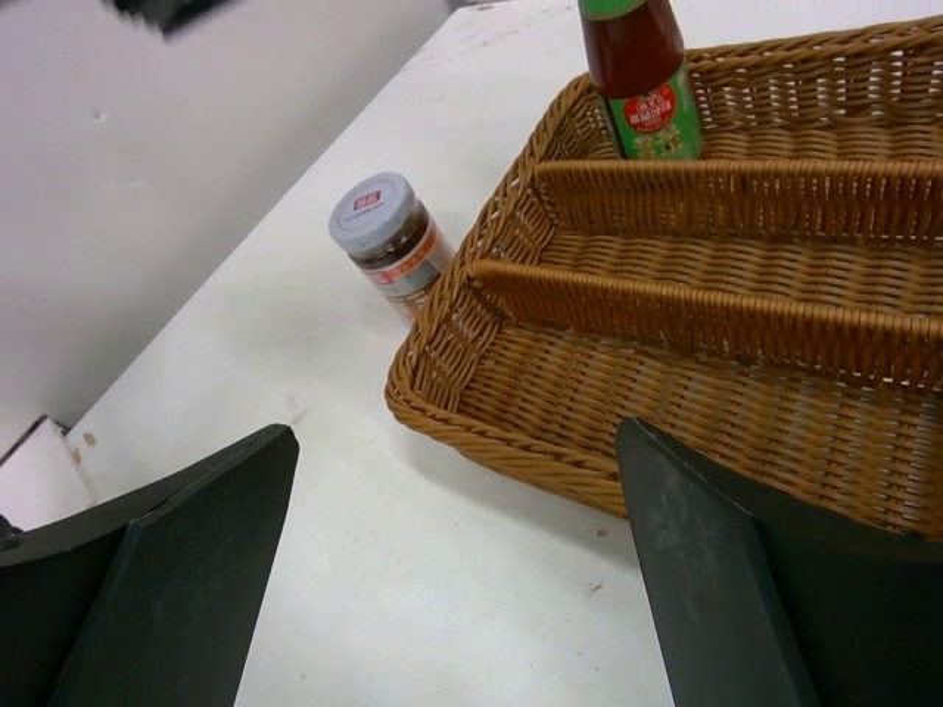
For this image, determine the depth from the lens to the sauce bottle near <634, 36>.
0.298m
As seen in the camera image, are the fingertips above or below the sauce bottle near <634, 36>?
below
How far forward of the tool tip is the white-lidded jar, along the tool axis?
0.217m
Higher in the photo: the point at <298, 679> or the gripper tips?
the gripper tips
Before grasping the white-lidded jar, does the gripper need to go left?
yes
